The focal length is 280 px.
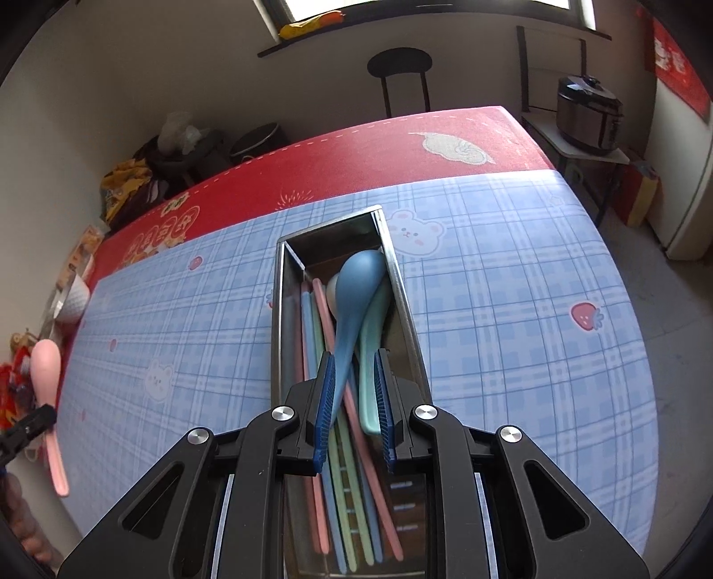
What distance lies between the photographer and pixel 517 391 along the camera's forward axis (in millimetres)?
149

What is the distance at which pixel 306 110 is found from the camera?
3.139 ft

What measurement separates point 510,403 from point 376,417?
88 millimetres

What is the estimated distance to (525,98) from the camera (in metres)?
0.769

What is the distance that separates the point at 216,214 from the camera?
395 mm

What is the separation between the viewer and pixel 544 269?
183 mm

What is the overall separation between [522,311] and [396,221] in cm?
14.4

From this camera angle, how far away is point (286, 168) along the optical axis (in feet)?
1.300

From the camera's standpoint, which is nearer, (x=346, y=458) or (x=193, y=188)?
(x=346, y=458)

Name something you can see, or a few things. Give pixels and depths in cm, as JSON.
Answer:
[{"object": "metal utensil box", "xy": [285, 321], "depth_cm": 19.5}, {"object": "blue spoon", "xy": [351, 303], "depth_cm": 19.3}]

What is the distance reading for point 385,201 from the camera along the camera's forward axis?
0.917 ft

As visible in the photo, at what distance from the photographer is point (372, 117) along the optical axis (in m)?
0.977

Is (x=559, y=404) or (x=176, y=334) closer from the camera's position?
(x=559, y=404)

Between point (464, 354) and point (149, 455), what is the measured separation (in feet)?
1.083

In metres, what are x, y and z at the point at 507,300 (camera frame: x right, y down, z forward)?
(0.117, 0.004, 0.183)

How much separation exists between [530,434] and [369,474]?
4.17 inches

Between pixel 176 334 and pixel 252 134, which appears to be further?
pixel 252 134

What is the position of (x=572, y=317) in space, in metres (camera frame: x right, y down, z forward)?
(0.164, 0.016, 0.156)
